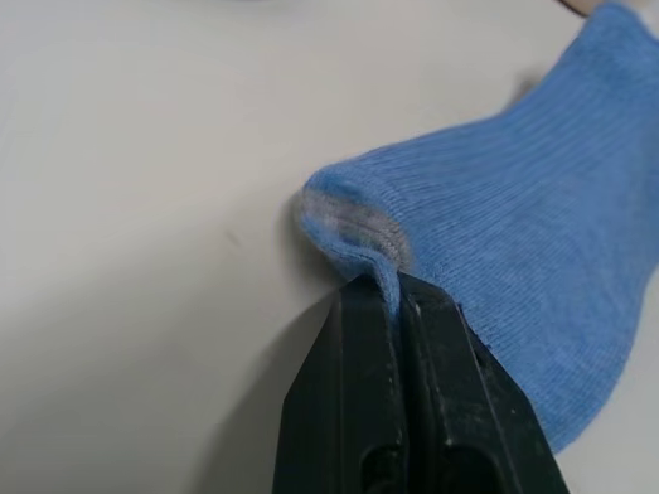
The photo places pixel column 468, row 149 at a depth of 13.5 cm.
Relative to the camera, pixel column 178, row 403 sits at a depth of 8.1 cm.
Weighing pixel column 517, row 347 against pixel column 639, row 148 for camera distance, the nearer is pixel column 517, row 347.
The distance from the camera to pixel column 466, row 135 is 13.9 cm.
